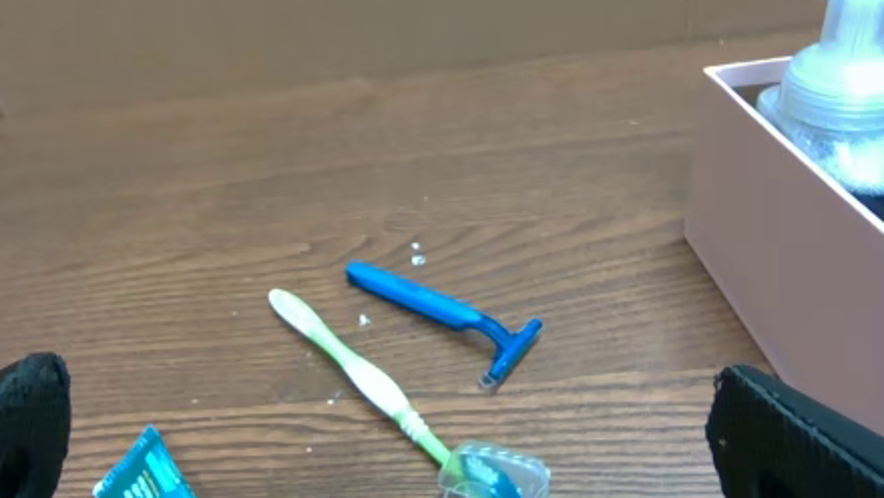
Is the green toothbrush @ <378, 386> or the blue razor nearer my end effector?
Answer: the green toothbrush
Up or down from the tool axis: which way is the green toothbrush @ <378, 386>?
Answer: down
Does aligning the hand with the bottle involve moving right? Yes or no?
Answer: yes
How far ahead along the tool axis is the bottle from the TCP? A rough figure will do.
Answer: 15cm
